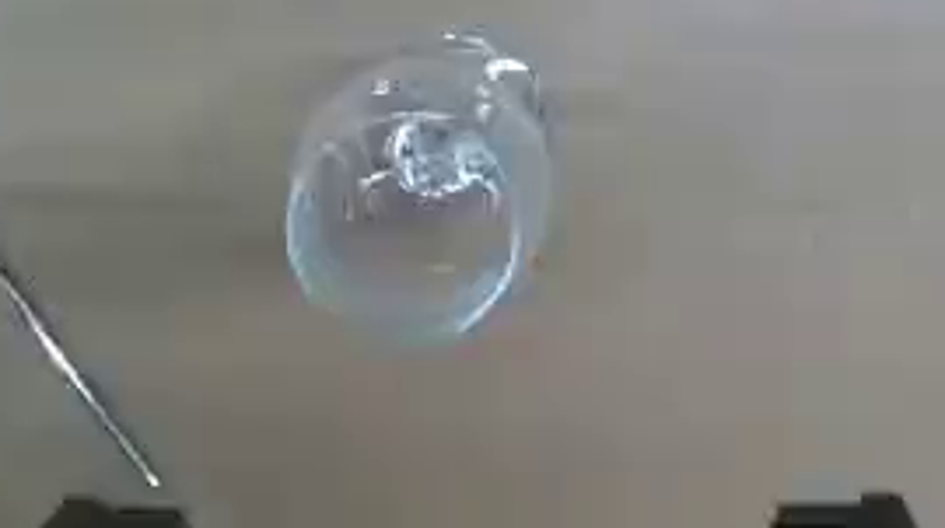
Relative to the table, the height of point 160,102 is 0.0 inches.
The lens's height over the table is 21.3 inches.
